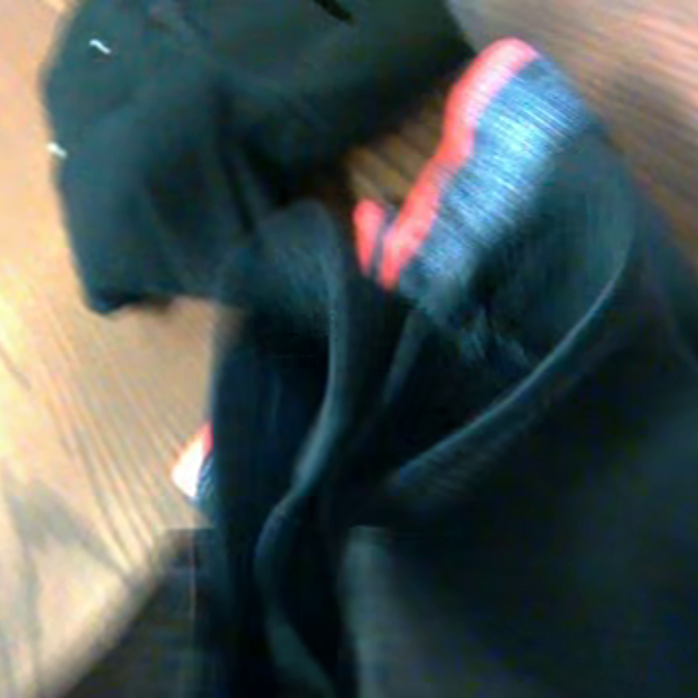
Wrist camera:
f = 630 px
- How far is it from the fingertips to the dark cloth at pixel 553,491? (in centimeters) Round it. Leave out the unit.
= 10
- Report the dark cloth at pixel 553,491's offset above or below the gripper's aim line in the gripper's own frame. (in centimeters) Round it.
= down by 3
